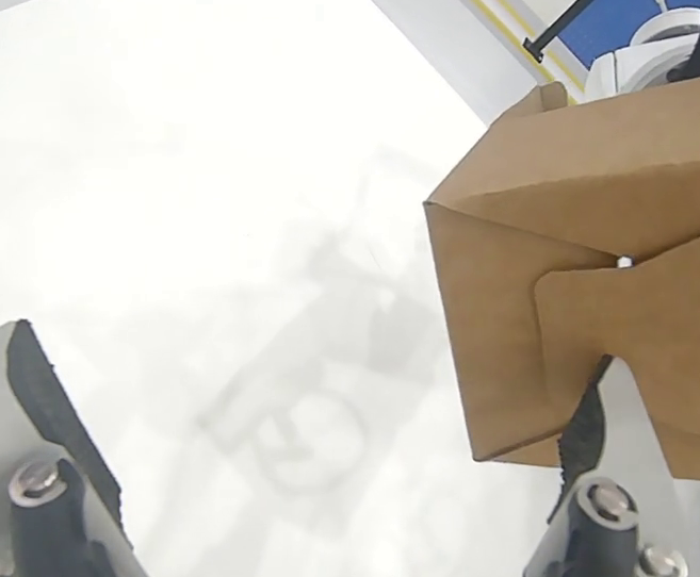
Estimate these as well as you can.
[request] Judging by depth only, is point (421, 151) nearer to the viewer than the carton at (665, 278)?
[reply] Nope.
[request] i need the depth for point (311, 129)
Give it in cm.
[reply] Close to 45.4 cm.
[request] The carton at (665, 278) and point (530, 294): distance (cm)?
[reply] Roughly 2.8 cm.
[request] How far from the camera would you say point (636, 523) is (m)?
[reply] The camera is 0.078 m from point (636, 523).
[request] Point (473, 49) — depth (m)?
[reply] It's roughly 2.456 m from the lens.
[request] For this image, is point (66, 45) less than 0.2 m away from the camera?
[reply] Nope.
